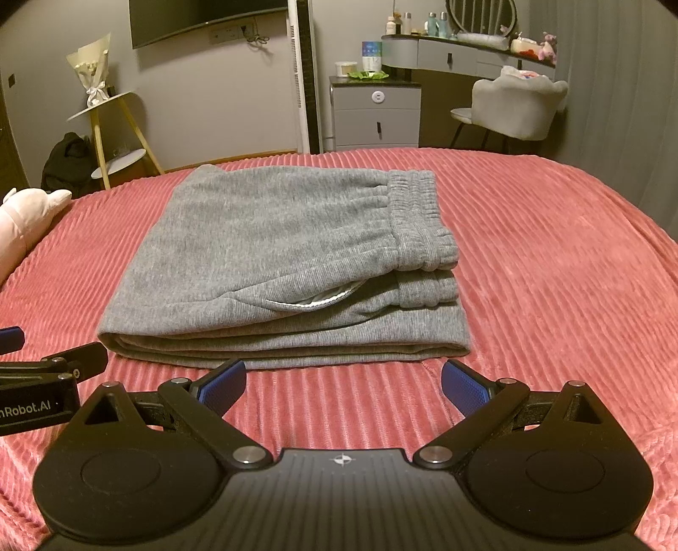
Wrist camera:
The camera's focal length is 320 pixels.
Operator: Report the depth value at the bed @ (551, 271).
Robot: 0.299 metres
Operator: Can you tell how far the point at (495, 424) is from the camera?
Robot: 0.066 metres
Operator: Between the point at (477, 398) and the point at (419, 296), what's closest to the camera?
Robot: the point at (477, 398)
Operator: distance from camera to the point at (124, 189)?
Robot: 0.522 metres
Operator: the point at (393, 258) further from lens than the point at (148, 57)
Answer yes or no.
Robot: no
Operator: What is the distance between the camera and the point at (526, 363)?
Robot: 0.225 metres
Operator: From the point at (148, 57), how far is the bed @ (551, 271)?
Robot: 2.152 metres
